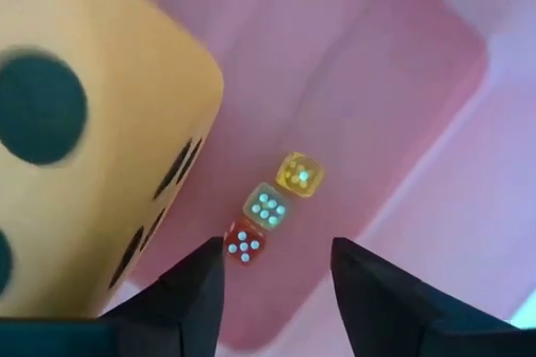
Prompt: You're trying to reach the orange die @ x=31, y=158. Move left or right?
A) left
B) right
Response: A) left

